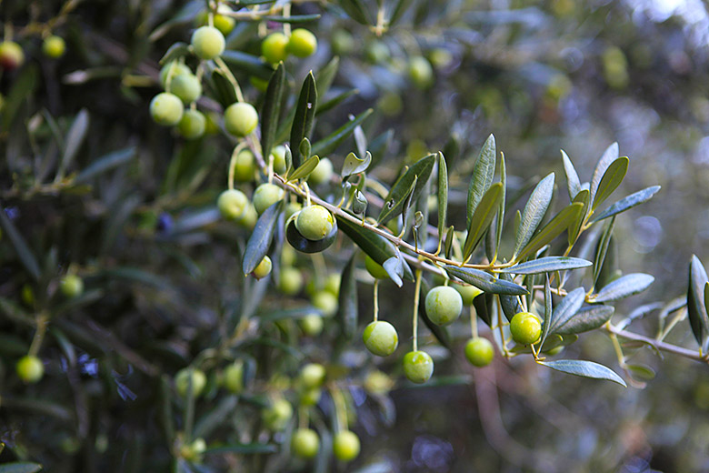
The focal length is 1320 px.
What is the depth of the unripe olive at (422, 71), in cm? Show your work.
Endpoints: (421, 56), (421, 88)
Actual span ~ 2.5 cm
Span in the image = 88 - 56 = 32 px
Distance from the camera = focal length * actual span / span in the image = 1320 * 2.5 / 32 = 103.1 cm
